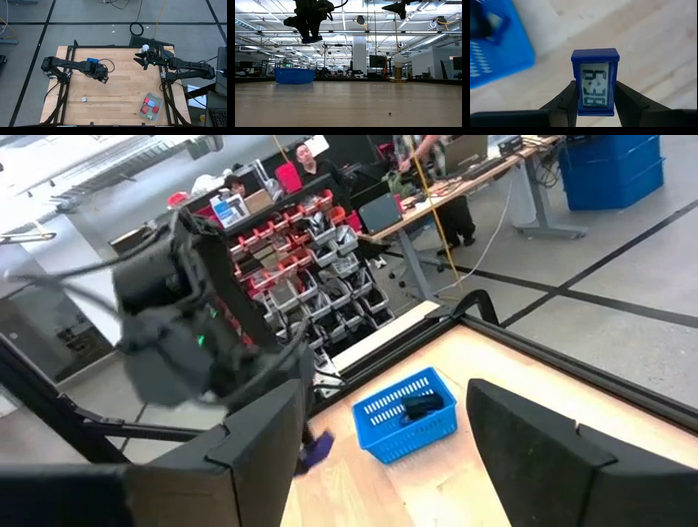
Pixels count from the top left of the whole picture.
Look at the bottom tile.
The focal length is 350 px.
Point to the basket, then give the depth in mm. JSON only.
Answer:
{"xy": [405, 414], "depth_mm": 593}

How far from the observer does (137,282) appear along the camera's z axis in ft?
1.05

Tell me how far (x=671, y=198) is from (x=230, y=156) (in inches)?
177.29

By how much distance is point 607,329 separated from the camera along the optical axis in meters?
1.75

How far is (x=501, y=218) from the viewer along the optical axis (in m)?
3.71

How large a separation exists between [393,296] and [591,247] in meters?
1.52

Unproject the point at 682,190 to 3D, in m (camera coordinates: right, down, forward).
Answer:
(2.391, -1.026, 2.517)

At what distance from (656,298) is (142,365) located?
2.28m

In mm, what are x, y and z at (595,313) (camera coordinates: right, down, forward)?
(1325, -104, 1881)

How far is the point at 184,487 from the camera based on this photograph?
4.4 cm

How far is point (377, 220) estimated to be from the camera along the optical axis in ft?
7.38

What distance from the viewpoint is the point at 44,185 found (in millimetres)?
3879

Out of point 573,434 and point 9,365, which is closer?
point 573,434

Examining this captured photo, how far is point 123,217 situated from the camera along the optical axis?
439.0cm

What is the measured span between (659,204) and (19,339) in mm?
6732

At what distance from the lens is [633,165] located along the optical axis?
8.458 ft

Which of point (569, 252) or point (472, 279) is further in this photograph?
point (472, 279)

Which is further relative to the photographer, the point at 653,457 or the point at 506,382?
the point at 506,382
